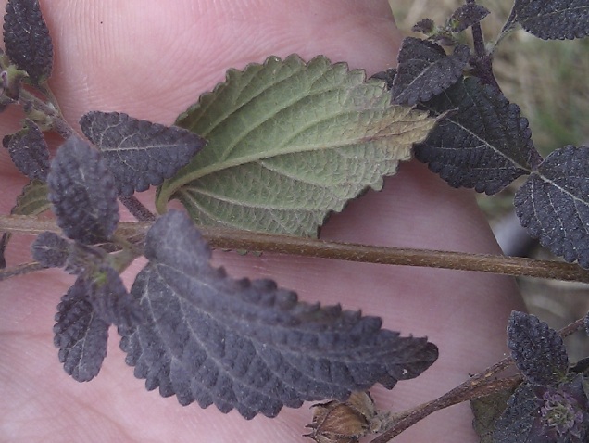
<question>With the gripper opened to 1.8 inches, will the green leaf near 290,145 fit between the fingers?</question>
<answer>Yes</answer>
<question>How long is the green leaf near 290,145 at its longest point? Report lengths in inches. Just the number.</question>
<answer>1.5</answer>
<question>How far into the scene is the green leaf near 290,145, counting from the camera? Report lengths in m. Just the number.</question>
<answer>0.140</answer>
